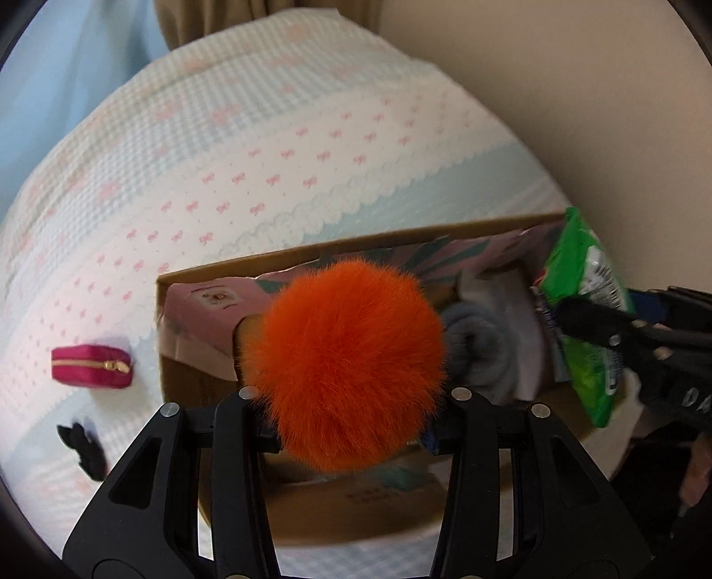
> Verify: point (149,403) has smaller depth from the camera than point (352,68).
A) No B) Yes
B
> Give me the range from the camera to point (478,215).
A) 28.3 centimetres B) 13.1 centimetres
A
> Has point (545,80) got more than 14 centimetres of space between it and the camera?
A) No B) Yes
B
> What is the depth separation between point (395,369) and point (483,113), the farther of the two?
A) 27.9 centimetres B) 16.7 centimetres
A
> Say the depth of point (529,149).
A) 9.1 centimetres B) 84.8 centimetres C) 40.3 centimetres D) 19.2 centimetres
C
